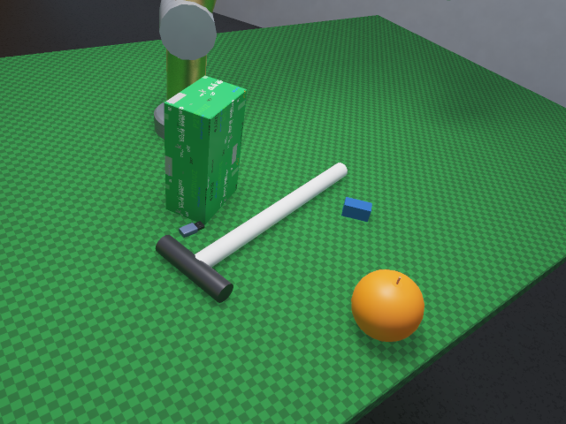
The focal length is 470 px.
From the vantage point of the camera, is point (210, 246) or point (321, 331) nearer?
point (321, 331)

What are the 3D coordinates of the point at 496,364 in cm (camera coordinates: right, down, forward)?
(60.7, 43.3, 133.4)

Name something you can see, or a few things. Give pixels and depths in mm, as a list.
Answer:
- hammer (240, 237): 608 mm
- block (356, 209): 696 mm
- box (202, 147): 570 mm
- plug (191, 229): 628 mm

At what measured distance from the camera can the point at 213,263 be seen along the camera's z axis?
0.579m

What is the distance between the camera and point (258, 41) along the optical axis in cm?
119.2

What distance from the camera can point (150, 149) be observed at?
767 millimetres

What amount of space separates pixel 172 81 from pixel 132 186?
0.184 m

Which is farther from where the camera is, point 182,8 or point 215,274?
point 182,8

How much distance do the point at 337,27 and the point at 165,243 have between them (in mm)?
1019

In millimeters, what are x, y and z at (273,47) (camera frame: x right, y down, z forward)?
(-23, -414, 1180)

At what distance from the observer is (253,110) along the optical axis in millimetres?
916

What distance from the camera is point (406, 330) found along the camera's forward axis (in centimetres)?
50.6

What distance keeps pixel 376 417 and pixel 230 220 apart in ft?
2.508

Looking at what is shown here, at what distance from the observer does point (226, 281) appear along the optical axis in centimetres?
54.7

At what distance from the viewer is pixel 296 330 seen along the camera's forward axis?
1.767 ft

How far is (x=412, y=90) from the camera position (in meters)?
1.101

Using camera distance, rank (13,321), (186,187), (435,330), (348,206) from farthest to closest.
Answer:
1. (348,206)
2. (186,187)
3. (435,330)
4. (13,321)

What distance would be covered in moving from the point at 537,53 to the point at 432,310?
246.7 centimetres
